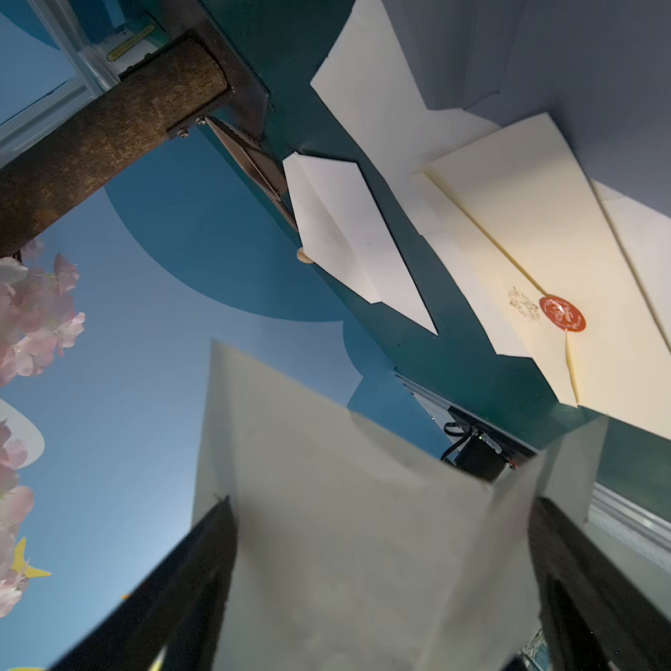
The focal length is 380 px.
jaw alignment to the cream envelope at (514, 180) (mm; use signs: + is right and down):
[68, -59]
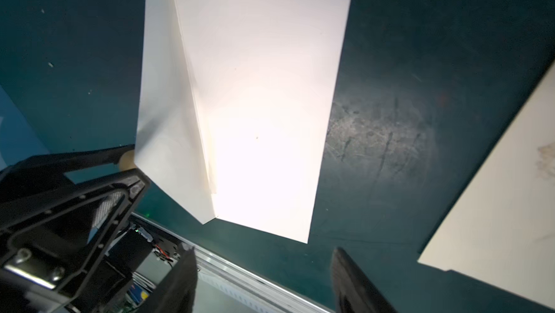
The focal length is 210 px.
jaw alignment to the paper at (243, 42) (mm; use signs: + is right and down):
[-13, -80]
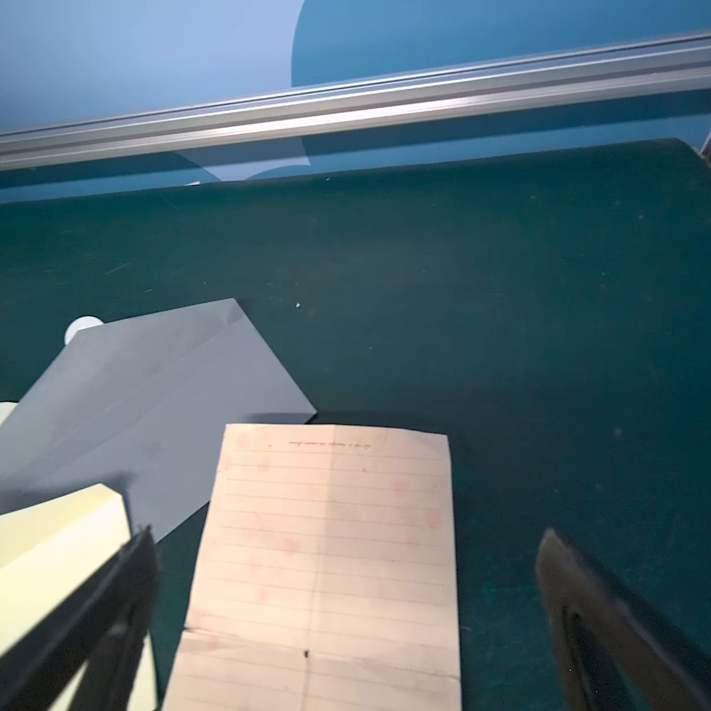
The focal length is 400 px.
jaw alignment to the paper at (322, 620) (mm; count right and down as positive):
[-11, 130]
